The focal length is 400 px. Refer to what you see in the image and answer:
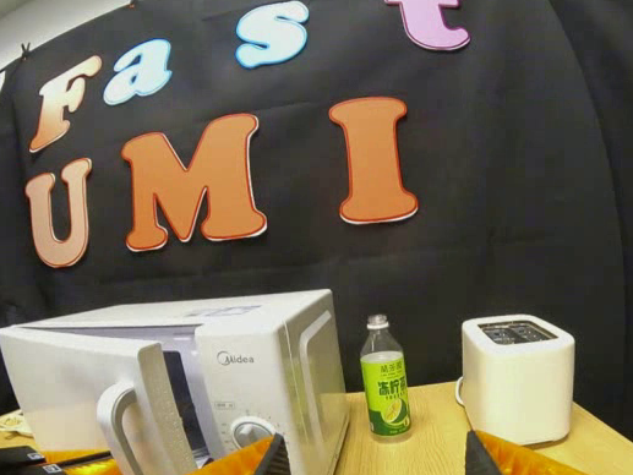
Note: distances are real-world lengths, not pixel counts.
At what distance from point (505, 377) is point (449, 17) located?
915 millimetres

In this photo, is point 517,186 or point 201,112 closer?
point 517,186

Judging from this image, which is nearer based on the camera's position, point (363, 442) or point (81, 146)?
point (363, 442)

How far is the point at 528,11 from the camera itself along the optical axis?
2.477 ft

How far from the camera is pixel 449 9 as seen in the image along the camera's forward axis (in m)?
0.792

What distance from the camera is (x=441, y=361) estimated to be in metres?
0.737

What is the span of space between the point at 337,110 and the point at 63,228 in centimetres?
80.7

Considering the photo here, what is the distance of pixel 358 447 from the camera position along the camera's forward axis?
1.542 feet

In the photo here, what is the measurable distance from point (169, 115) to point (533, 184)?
33.82 inches

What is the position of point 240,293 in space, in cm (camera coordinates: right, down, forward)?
(-16.5, 13.3, 82.0)

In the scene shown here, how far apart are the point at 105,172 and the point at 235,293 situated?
51.0cm

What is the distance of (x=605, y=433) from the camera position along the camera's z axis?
12.87 inches

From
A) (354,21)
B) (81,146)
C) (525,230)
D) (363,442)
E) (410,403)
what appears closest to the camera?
(363,442)

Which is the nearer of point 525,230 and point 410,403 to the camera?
point 410,403

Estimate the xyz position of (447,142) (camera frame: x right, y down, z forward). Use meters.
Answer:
(0.268, -0.230, 0.765)

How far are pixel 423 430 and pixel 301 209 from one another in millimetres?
528

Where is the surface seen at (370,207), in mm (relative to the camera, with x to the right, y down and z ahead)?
(108, -69, 782)

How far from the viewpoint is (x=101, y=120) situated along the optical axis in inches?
36.28

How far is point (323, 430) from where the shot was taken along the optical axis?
382 millimetres

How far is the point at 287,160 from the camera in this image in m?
0.817

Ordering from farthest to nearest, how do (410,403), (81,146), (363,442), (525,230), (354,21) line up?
(81,146)
(354,21)
(525,230)
(410,403)
(363,442)

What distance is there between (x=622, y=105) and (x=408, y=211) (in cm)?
58.7

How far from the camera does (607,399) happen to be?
0.642 m
